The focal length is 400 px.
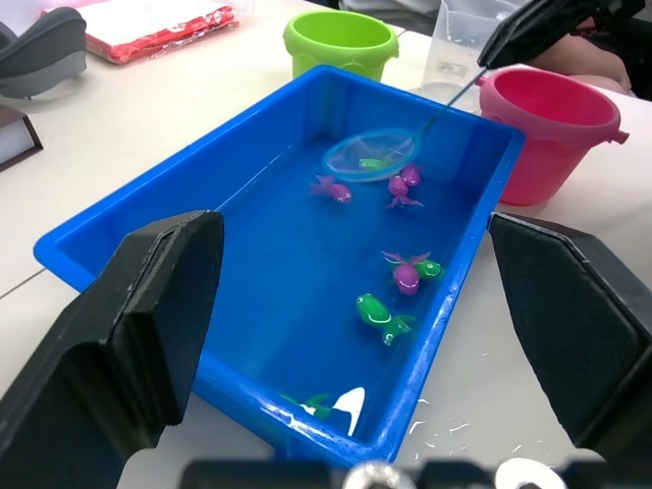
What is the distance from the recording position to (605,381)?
0.061 m

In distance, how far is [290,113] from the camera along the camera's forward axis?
33.5 centimetres

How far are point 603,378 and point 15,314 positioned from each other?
0.300 m

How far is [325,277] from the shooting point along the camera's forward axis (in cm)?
28.2

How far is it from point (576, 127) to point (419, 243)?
0.151 metres

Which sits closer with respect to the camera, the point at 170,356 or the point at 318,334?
the point at 170,356

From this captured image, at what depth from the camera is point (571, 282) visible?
6.8 cm

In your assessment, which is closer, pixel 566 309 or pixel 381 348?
pixel 566 309

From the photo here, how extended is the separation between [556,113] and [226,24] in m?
0.497

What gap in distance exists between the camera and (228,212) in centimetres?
30.7

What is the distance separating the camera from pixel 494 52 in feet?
1.070

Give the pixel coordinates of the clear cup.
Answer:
(464, 46)

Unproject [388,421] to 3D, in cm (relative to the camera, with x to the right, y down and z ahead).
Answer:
(2.4, 6.6, 14.8)

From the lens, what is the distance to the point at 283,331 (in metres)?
0.248

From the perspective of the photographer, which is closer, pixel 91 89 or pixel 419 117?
pixel 419 117

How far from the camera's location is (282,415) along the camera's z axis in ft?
0.473

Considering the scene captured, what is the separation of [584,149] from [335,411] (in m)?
0.281

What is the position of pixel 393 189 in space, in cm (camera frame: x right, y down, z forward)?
(6.0, -4.6, 34.7)
